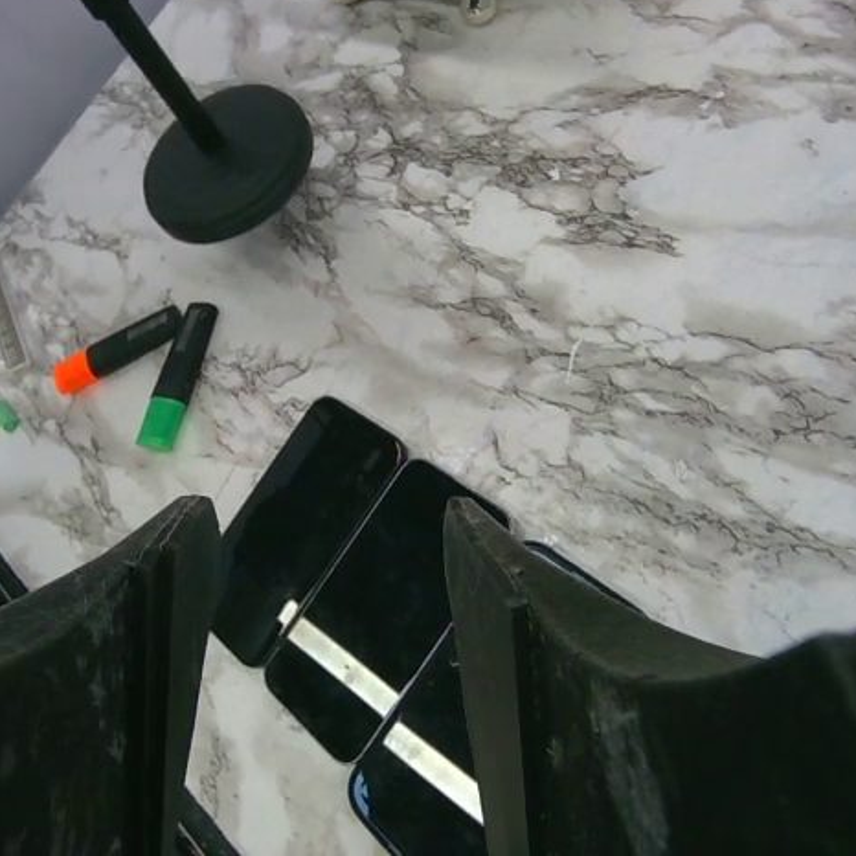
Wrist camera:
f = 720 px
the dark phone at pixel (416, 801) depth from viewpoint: 32 cm
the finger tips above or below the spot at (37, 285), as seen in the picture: below
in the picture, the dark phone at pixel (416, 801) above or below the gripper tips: below
